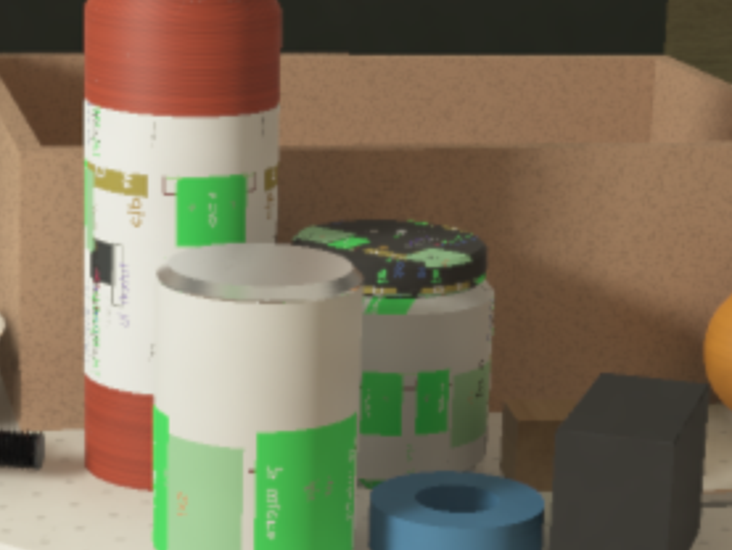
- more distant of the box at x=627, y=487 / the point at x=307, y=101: the point at x=307, y=101
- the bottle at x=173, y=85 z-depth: 92.3 cm
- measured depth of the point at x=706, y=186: 108.0 cm
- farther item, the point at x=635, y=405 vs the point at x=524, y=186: the point at x=524, y=186
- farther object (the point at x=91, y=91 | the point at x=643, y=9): the point at x=643, y=9
